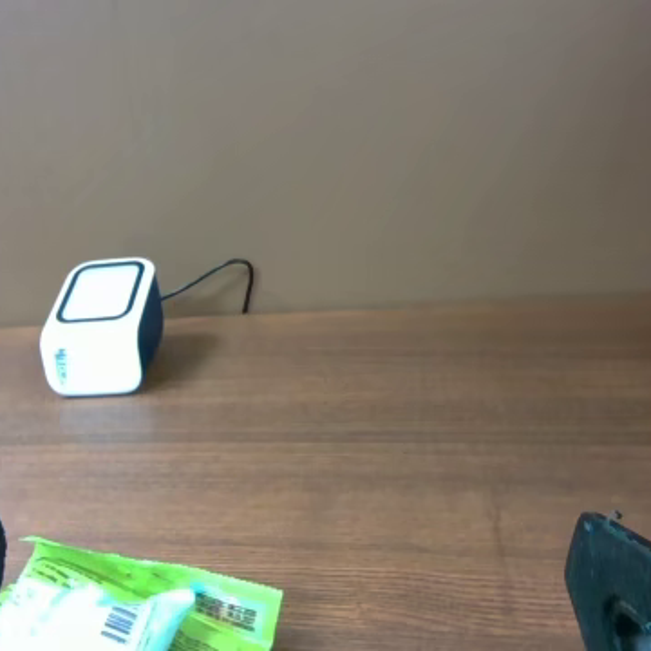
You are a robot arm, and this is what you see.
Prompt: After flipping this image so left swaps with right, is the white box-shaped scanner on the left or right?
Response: right

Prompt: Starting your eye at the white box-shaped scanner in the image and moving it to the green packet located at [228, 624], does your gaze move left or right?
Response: right

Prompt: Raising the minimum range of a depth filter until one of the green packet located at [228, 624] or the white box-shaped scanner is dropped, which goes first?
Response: the green packet

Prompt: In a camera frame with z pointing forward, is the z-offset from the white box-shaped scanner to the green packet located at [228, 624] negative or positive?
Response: negative

